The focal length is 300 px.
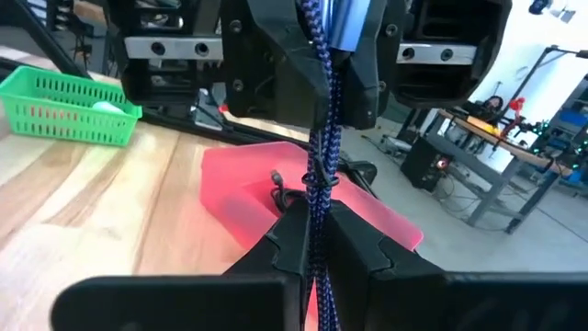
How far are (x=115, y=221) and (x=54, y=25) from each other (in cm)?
152.4

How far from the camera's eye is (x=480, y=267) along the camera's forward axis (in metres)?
2.216

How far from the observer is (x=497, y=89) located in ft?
12.911

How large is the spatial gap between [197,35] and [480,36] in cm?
14.2

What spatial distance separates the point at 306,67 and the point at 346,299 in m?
0.065

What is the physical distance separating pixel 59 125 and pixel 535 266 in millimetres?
3383

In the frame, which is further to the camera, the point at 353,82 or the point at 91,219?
the point at 91,219

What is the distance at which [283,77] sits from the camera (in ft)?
0.326

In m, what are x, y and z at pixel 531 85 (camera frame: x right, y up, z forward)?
(2.706, 0.874, 3.345)

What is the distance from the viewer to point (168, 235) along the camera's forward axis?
1.043 ft

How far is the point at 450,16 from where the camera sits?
0.504ft

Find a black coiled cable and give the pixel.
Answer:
(293, 195)

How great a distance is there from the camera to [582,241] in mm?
3655

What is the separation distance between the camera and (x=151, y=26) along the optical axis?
0.144 metres

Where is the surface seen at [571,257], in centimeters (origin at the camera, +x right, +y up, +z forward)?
(286.7, -98.7, 304.6)

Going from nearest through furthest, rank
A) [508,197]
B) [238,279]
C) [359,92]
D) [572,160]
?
[238,279] → [359,92] → [572,160] → [508,197]

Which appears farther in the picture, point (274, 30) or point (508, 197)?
point (508, 197)

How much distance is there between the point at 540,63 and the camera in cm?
326.0
